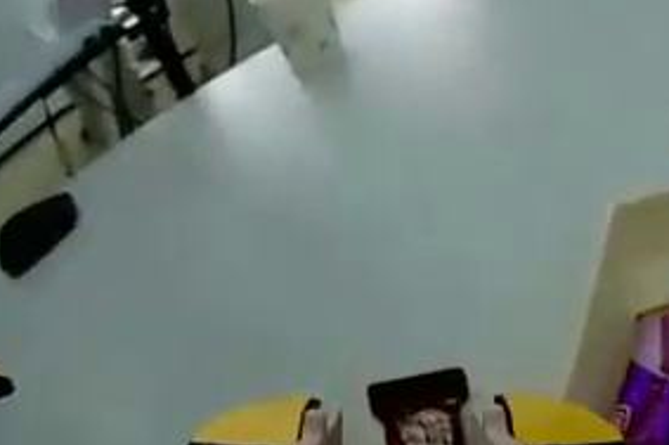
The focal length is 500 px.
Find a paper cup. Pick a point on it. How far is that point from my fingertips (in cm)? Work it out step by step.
Where the fingertips would meet: at (450, 369), depth ≈ 12.8 cm
Paper cup: at (291, 5), depth ≈ 42.3 cm
Forward = object depth - fingertip depth = 42.3 - 12.8 = 29.5 cm
Right of the fingertips ≈ -11.6 cm
Down from the fingertips ≈ -19.7 cm
Straight-line distance = √(forward² + right² + down²) = √(29.5² + (-11.6)² + (-19.7)²) = 37.3 cm
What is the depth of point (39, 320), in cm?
28.2
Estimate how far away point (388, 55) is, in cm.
44.1
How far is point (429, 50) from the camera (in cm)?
42.4
